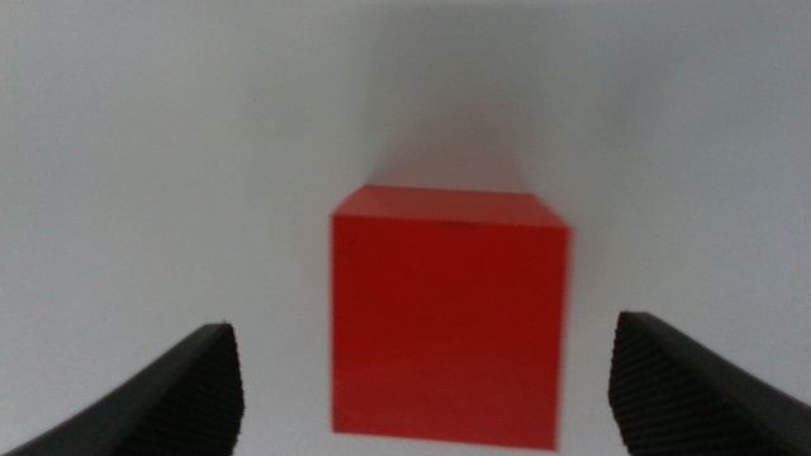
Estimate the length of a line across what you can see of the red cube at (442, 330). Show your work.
Physical span: about 5.3 cm
Opposite edges: (333, 323), (562, 338)
Span in pixels = sqrt((562 - 333)^2 + (338 - 323)^2) = 229 px
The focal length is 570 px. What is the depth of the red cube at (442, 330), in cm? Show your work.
Distance = focal length * physical span / span in pixels = 570 * 5.3 / 229 = 13.2 cm
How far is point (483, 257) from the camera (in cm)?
12.6
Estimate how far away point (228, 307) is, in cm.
17.1
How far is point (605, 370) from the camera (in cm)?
16.8
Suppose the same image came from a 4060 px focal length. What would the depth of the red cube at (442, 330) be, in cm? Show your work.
Distance = focal length * physical span / span in pixels = 4060 * 5.3 / 229 = 94.0 cm
